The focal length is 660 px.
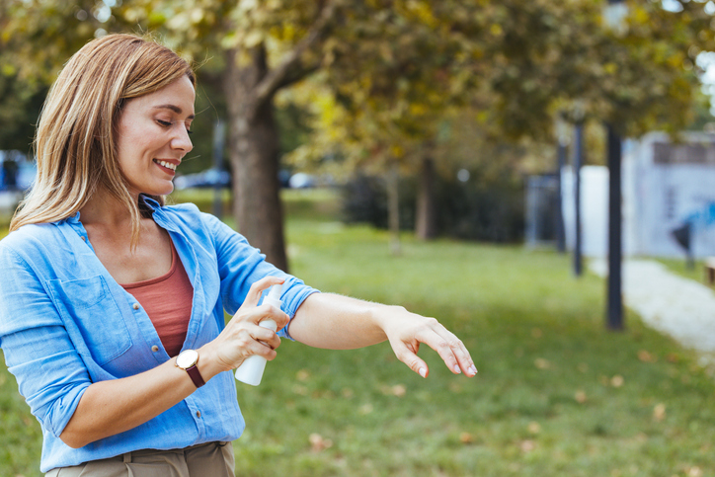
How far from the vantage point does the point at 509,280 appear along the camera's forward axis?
41.9 ft

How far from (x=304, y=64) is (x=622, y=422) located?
4.41 meters

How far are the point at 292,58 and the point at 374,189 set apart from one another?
18848mm

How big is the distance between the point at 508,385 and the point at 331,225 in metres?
22.0

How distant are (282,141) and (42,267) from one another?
29365 mm

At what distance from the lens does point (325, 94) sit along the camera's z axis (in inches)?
449

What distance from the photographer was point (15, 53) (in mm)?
9633

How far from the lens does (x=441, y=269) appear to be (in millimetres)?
14422

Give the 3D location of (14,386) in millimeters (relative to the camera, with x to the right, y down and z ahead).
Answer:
(-2683, 1158, 5164)

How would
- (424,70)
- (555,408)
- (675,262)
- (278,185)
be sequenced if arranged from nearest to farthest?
(555,408) < (424,70) < (278,185) < (675,262)

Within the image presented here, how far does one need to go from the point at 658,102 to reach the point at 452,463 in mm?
4700

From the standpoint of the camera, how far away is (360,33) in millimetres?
5965

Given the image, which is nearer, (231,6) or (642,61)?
(231,6)

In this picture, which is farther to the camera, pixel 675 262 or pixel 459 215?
pixel 459 215

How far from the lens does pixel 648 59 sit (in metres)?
7.31

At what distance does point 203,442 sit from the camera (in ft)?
5.44

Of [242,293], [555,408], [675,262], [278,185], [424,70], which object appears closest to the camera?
[242,293]

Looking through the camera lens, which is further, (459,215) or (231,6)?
(459,215)

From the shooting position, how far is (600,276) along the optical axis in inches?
549

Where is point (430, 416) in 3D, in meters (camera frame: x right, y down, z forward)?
(0.56, 1.38, 5.13)

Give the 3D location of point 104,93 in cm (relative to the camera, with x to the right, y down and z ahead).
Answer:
(-57, -33, 150)

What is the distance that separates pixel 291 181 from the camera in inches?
1836

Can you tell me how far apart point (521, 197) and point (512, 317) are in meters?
15.0
